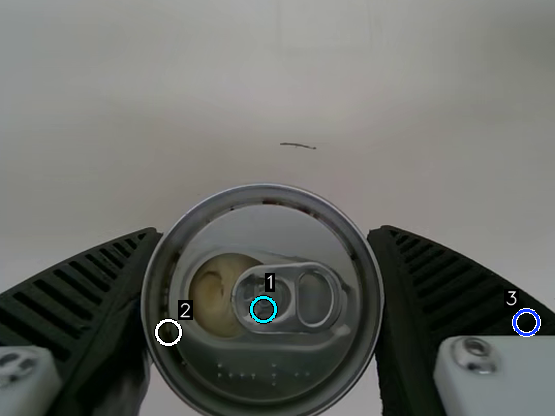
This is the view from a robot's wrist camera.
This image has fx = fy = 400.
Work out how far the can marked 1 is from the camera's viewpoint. 9.8 centimetres
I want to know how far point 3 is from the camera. 7.9 centimetres
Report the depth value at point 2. 9.7 centimetres
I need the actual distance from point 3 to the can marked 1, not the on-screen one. 5.7 centimetres
